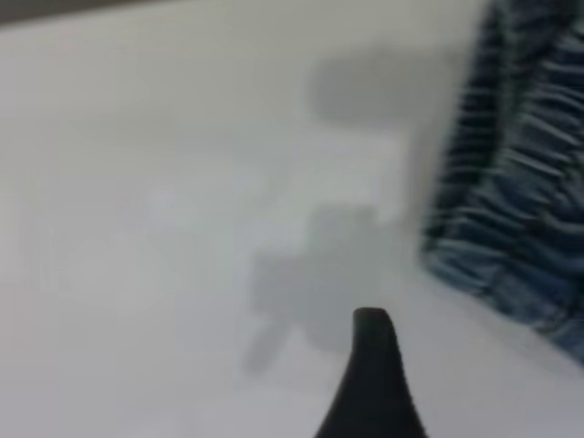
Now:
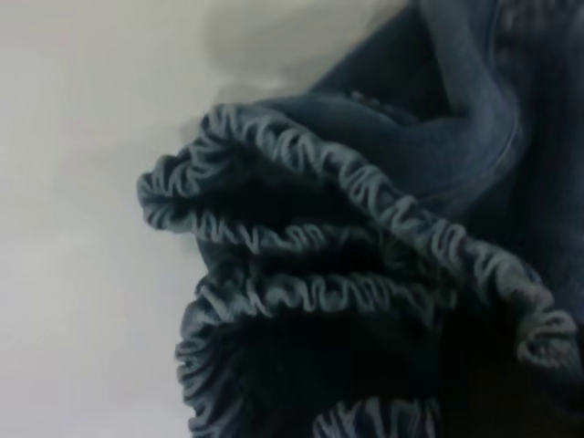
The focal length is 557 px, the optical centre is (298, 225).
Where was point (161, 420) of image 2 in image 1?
out of view
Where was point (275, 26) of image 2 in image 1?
out of view
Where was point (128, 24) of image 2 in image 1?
out of view
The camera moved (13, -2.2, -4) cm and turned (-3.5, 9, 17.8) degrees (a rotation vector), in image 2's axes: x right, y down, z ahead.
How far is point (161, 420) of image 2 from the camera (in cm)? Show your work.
In image 1: out of view, so can't triangulate
Depth by eye: about 27.3 cm
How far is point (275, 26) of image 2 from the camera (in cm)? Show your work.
In image 1: out of view, so can't triangulate
Depth by eye: about 24.1 cm
